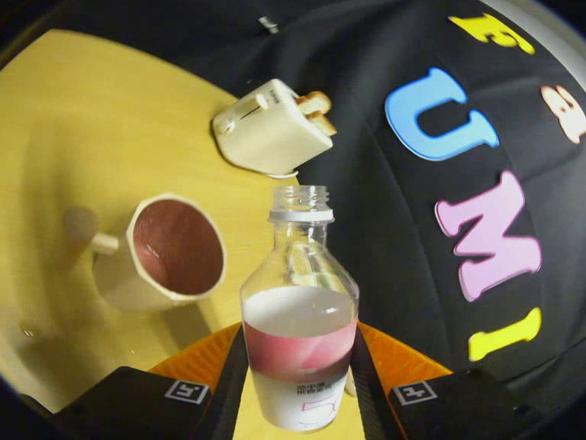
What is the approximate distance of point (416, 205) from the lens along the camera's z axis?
2.127 ft

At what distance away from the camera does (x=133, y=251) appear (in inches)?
4.75

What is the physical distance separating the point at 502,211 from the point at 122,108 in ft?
3.08

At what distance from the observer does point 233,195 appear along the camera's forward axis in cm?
43.4

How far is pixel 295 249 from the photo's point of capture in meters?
0.12

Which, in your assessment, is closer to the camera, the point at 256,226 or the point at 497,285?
the point at 256,226

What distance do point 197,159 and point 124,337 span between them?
13.52 inches

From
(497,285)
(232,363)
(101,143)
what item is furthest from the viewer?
(497,285)

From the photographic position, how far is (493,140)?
0.53m

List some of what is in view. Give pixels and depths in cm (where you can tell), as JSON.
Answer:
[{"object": "bottle", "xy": [299, 308], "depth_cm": 10.2}, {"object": "toaster", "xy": [268, 127], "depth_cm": 39.6}, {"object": "orange coaster", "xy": [398, 361], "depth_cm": 9.0}, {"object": "wooden table", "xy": [63, 139]}, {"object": "cup", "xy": [169, 253]}]

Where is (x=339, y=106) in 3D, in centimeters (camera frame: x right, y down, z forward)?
(15.0, -43.1, 74.0)

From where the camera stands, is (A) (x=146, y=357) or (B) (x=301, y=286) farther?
(A) (x=146, y=357)

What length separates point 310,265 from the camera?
0.11 metres

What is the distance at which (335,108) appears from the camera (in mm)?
747

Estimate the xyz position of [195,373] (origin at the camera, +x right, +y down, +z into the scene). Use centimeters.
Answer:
(-4.3, 7.5, 8.2)

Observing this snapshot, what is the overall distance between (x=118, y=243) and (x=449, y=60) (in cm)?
100.5

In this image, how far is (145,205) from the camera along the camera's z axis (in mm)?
144

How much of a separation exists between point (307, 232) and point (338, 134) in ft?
2.37
